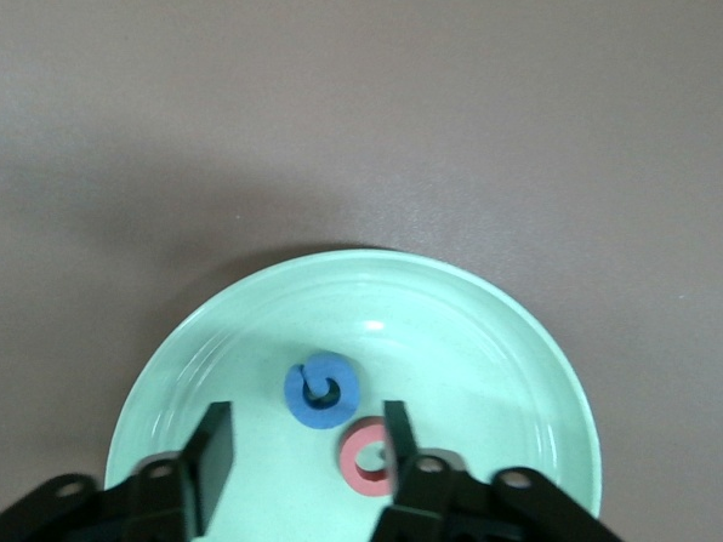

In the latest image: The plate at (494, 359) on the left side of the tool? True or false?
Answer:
False
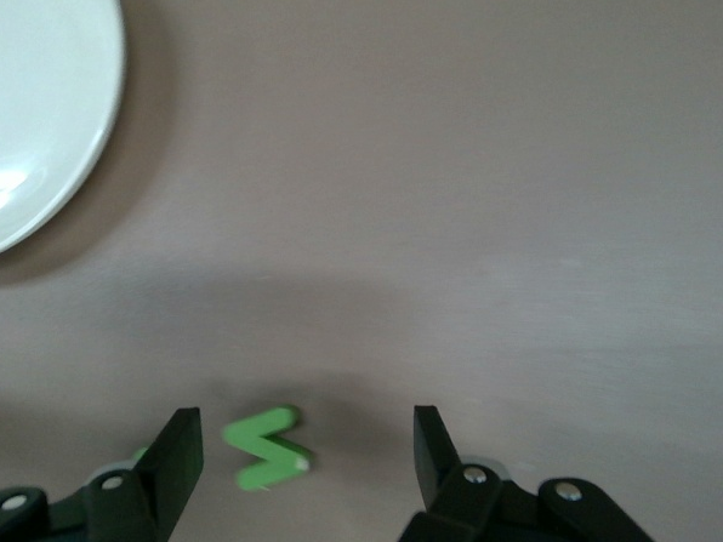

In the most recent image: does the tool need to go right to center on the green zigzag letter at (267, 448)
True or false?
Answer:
False
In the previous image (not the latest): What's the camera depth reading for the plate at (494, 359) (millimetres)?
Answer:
200 millimeters
